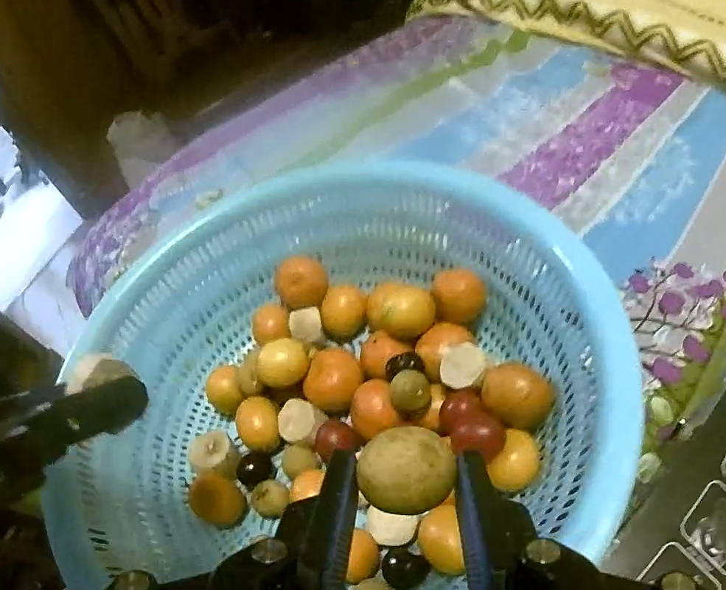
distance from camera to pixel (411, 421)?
26.8 cm
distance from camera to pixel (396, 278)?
34.6 cm
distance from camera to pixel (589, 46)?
59.5 cm
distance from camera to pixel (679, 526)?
12.9 cm
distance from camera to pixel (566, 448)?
20.2 cm
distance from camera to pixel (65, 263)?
162.7 cm
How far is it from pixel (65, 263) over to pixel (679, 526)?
205.8 cm
